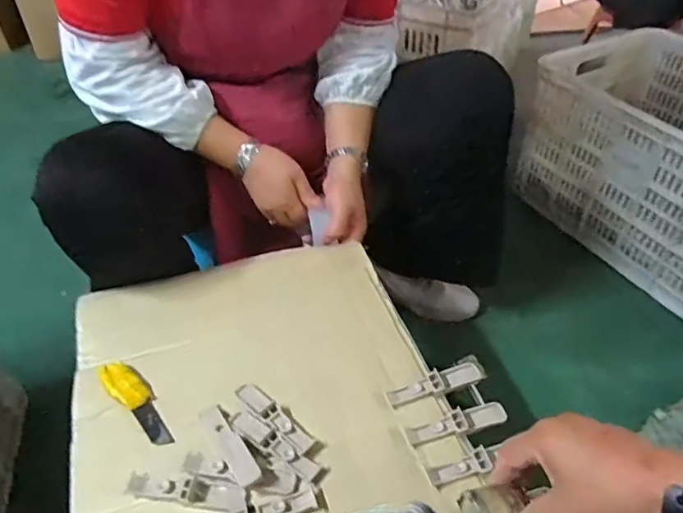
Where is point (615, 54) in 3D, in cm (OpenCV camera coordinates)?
(60.6, -44.6, 119.3)

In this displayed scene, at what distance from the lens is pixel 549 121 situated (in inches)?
42.91

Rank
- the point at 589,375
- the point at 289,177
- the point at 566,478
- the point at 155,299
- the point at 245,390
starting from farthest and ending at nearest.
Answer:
the point at 589,375, the point at 289,177, the point at 155,299, the point at 245,390, the point at 566,478

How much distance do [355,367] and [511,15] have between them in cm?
95.9

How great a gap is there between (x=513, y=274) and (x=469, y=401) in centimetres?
24.1

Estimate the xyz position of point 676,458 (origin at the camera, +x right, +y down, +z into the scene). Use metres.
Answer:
(0.193, 0.116, 0.311)

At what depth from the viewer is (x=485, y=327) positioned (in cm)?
93.6

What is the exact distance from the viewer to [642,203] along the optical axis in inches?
38.04

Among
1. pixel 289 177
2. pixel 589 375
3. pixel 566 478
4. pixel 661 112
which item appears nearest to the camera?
pixel 566 478

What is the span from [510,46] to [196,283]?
95.6cm

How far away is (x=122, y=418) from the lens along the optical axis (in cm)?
51.0

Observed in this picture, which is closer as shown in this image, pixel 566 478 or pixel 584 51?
pixel 566 478

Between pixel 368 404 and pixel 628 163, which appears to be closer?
pixel 368 404

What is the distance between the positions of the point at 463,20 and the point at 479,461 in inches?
32.34

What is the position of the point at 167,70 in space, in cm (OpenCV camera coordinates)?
(-22.5, -23.9, 69.4)

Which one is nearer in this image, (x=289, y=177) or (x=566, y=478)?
(x=566, y=478)

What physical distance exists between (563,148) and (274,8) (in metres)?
0.664

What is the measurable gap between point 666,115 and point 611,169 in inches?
12.27

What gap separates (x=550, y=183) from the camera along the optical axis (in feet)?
3.720

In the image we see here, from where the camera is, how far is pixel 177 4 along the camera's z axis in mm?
645

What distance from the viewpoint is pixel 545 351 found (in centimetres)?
92.5

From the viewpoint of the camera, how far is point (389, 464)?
1.580ft

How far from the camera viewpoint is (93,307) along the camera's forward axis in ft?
1.987
